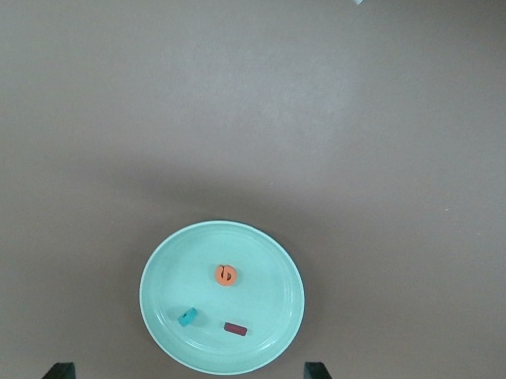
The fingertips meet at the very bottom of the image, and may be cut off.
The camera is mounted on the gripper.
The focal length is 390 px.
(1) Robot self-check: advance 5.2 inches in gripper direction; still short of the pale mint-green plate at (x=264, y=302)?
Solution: Yes.
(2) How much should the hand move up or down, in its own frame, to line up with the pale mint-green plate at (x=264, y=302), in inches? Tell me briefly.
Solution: The gripper should go 2.4 inches down.
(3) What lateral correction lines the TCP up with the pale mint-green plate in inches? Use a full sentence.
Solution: The side-to-side move that centers the gripper on the pale mint-green plate is 2.8 inches to the right.
